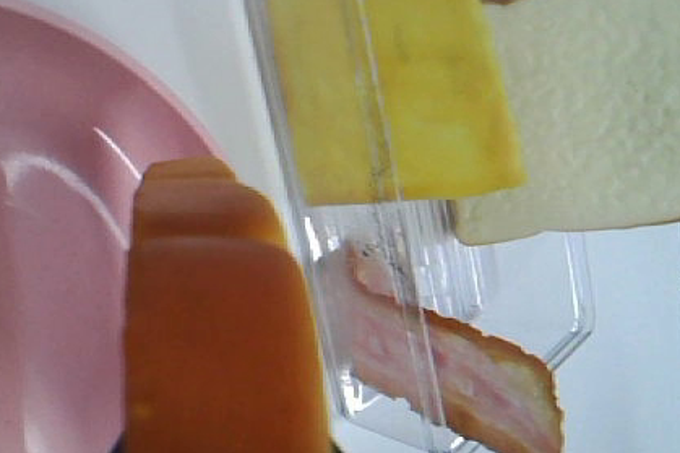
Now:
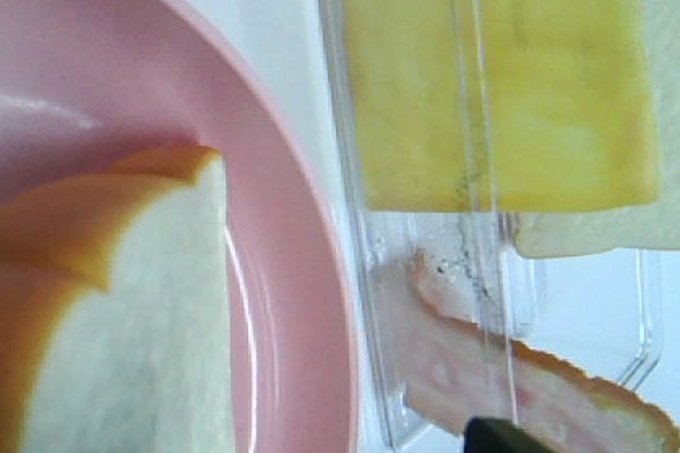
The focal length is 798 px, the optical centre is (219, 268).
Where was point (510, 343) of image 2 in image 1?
[423, 312]
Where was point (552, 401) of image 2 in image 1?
[460, 360]
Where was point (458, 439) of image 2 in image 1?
[399, 403]
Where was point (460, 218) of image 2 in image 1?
[374, 208]
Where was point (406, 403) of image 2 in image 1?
[353, 374]
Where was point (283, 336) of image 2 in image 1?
hidden
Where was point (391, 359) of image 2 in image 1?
[336, 336]
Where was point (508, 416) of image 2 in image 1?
[429, 376]
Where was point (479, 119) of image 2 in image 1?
[380, 124]
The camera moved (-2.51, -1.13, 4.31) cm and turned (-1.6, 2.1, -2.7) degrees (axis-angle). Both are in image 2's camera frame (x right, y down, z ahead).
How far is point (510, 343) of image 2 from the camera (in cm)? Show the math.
Same point in image 1: (423, 312)
Lens distortion: small
With the camera's turn undone = (423, 312) rotated by (1.6, -2.1, 2.7) degrees = (390, 298)
Shift in x = 390 - 510 = -120 px
Pixels from centre = 390 - 219 = 171 px
Depth = (focal length * move right - pixels from centre * move ahead) / shift = (798 * (-2.51) - 171 * 4.31) / (-120) = (-2002.98 - 737.01) / (-120) = -2739.99 / (-120) = 22.8 cm
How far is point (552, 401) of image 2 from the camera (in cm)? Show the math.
Same point in image 1: (460, 360)
Lens distortion: small
With the camera's turn undone = (460, 360) rotated by (1.6, -2.1, 2.7) degrees = (424, 347)
Shift in x = 424 - 552 = -128 px
Pixels from centre = 424 - 219 = 205 px
Depth = (focal length * move right - pixels from centre * move ahead) / shift = (798 * (-2.51) - 205 * 4.31) / (-128) = (-2002.98 - 883.55) / (-128) = -2886.53 / (-128) = 22.6 cm
